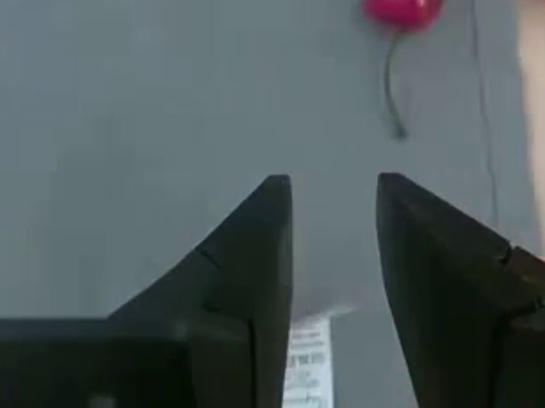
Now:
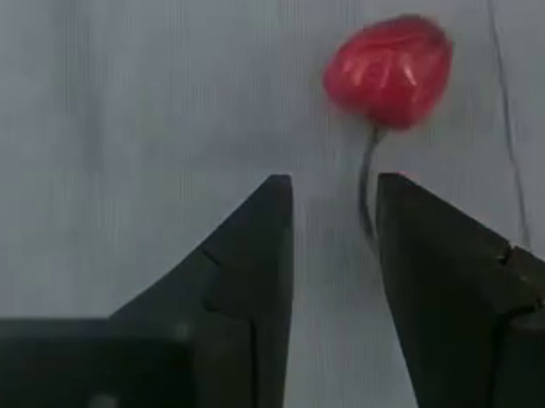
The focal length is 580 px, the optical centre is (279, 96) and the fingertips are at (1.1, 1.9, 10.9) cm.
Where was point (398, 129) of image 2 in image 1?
[412, 32]
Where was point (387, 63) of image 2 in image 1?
out of view
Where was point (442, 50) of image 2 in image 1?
out of view
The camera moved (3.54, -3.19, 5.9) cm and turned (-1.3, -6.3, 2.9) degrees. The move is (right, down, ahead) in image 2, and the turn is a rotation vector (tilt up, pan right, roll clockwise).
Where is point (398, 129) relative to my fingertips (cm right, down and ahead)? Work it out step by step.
Match in image 1: (412, 32)
Lens distortion: small
With the camera's turn undone = (412, 32) rotated by (1.3, 6.3, -2.9) degrees = (478, 8)
Parallax in y = 8 − 129 = -121 px
Pixels from centre = 8 − 96 = -88 px
Depth = (focal length × move down − pixels from centre × move ahead) ÷ parallax = (580 × (-3.19) − (-88) × 5.9) ÷ (-121) = (-1850.2 − (-519.2)) ÷ (-121) = -1331 ÷ (-121) = 11.0 cm
Right of the camera = (x − centre x) × depth ÷ focal length = (398 − 279) × 11.0 ÷ 580 = 2.3 cm
Down from the camera = (y − centre y) × depth ÷ focal length = (129 − 96) × 11.0 ÷ 580 = 0.6 cm
Offset = (right, down, depth) − fingertips = (2.3, 0.6, 11.0) − (1.1, 1.9, 10.9) = (1.2, -1.3, 0.1) cm
Would closing now pinch that exact spot? maybe
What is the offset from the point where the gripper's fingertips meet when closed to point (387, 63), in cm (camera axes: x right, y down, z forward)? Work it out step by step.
Match in image 1: out of view, so can't triangulate
Depth by eye ≈ 10.8 cm
Right of the camera = (x − centre x) × depth ÷ focal length = (387 − 279) × 10.8 ÷ 580 = 2.0 cm
Down from the camera = (y − centre y) × depth ÷ focal length = (63 − 96) × 10.8 ÷ 580 = -0.6 cm
Offset = (right, down, depth) − fingertips = (2.0, -0.6, 10.8) − (1.1, 1.9, 10.9) = (0.9, -2.5, -0.1) cm
Would closing now pinch that exact spot? no
